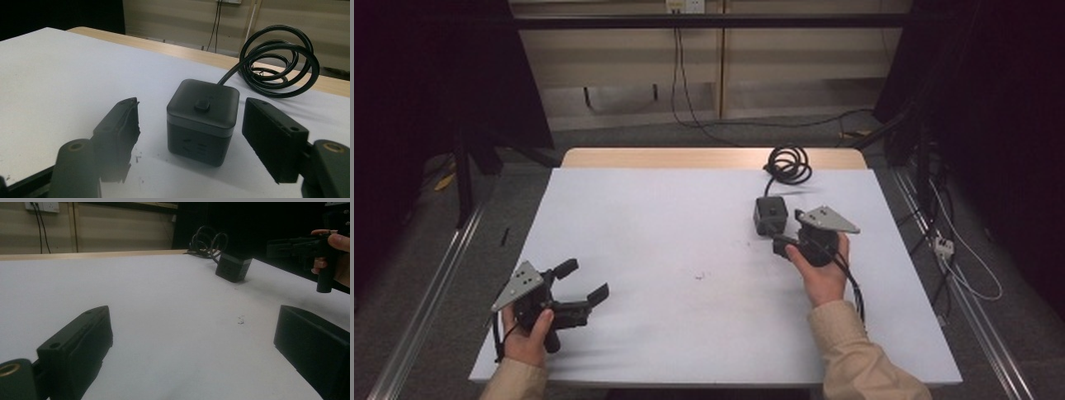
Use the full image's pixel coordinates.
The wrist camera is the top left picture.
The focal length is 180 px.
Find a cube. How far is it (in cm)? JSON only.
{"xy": [204, 120], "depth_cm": 14.5}
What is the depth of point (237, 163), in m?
0.178
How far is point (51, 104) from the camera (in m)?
0.245
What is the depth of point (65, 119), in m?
0.223
